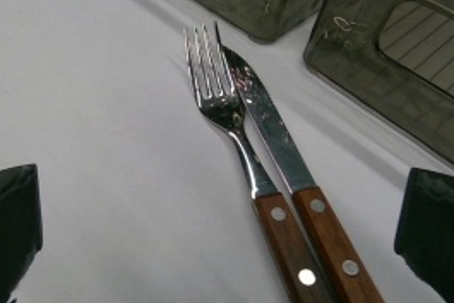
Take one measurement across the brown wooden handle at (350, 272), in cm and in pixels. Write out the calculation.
Actual size ~ 1.3 cm
Edges: (333, 282), (362, 267)
Apparent size = sqrt((362 - 333)**2 + (282 - 267)**2) = 33 px
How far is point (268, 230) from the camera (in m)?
0.150
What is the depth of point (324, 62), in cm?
20.2
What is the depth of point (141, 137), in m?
0.184
